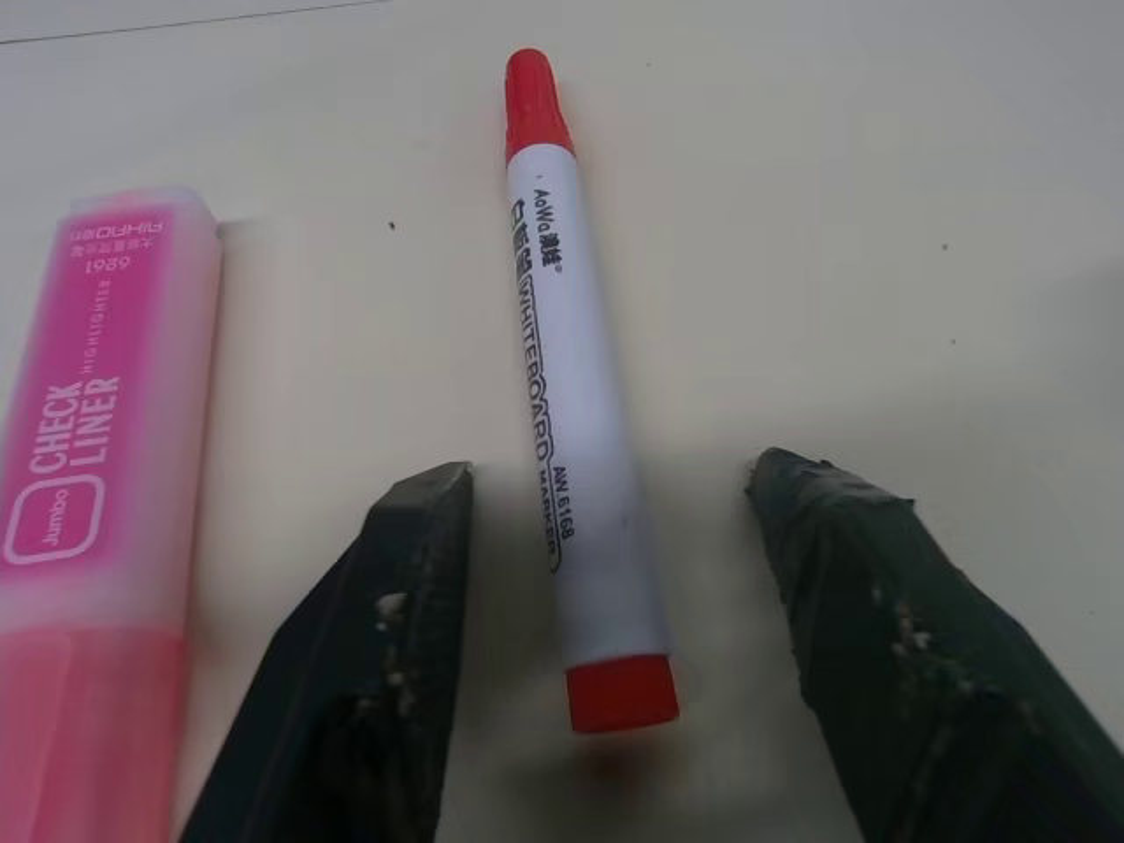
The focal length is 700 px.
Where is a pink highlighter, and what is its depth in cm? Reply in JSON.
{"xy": [99, 492], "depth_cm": 9.3}
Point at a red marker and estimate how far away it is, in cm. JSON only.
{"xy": [580, 422], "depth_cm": 9.9}
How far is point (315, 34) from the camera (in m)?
0.167
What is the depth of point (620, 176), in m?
0.138
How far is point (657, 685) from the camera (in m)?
0.083
